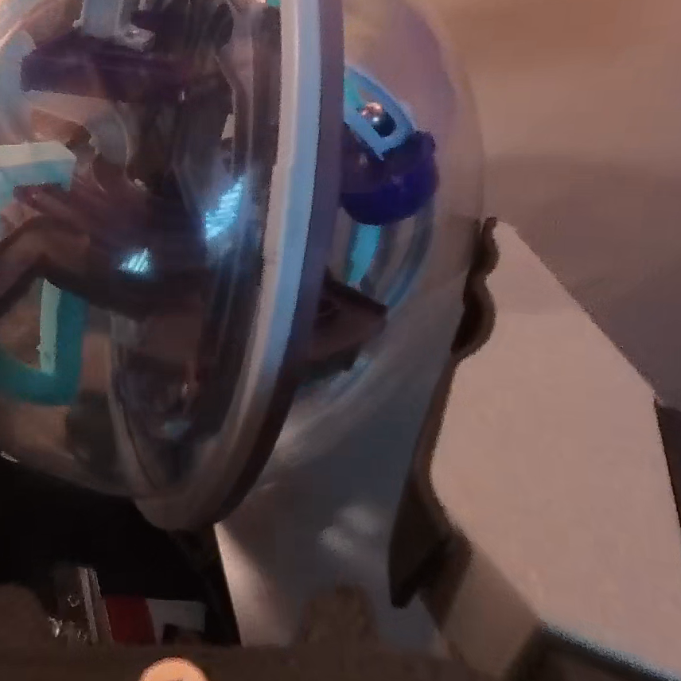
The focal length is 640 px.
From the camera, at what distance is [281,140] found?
0.304 ft

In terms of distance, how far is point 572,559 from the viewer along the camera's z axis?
0.249ft

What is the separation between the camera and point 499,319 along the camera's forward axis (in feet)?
0.349

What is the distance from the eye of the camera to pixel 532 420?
0.297 feet

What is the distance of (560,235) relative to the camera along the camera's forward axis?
213 mm

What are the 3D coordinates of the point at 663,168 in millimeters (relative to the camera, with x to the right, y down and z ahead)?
(89, -52, 211)

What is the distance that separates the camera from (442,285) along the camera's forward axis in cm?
13.2

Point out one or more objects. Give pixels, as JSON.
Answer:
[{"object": "pale equatorial ring", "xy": [305, 157]}]

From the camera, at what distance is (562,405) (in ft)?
0.307

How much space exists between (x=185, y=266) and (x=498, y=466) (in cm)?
5.4

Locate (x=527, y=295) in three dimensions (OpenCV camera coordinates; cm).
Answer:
(2.8, -0.8, 11.3)

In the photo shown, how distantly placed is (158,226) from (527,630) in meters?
0.073

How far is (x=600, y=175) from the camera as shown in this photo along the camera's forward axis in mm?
218
